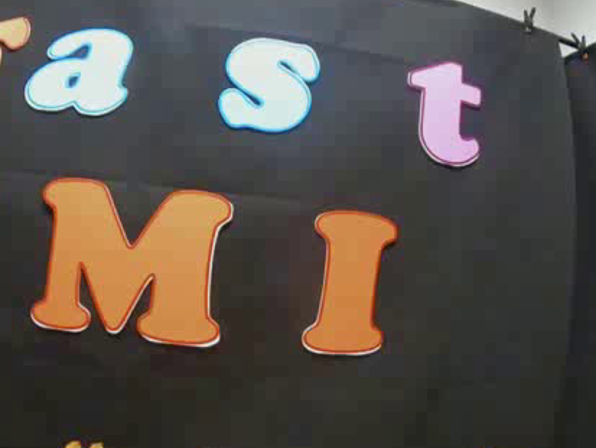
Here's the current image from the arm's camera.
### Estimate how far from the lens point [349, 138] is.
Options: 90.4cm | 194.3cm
90.4cm

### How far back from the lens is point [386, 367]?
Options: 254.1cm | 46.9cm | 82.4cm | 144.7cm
82.4cm

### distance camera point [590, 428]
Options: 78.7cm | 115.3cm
78.7cm

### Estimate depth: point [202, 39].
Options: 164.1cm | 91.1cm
91.1cm

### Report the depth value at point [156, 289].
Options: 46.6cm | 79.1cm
79.1cm

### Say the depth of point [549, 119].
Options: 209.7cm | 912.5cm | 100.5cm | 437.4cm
100.5cm

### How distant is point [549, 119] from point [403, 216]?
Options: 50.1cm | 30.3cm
50.1cm

